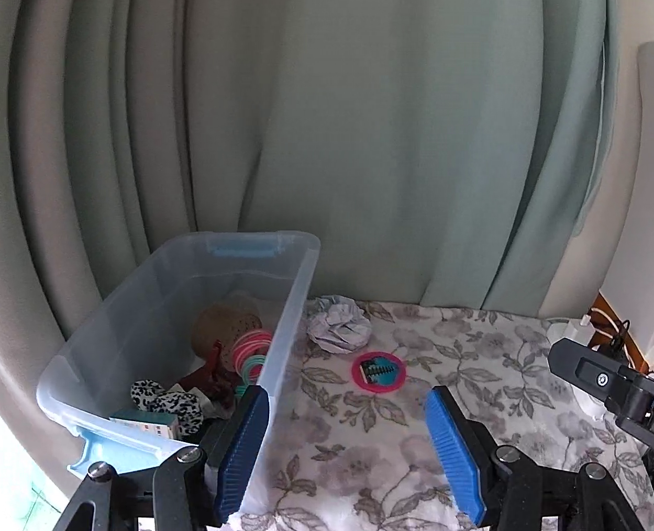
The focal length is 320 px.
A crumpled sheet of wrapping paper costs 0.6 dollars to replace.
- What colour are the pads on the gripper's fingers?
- The pads are bright blue.
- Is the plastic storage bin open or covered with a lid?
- The bin is open, with no lid on top.
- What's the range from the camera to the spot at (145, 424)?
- Approx. 0.229 m.
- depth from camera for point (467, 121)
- Approx. 0.342 m.
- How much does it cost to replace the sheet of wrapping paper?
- It costs 0.6 dollars to replace.
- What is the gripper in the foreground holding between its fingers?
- Nothing, it's empty
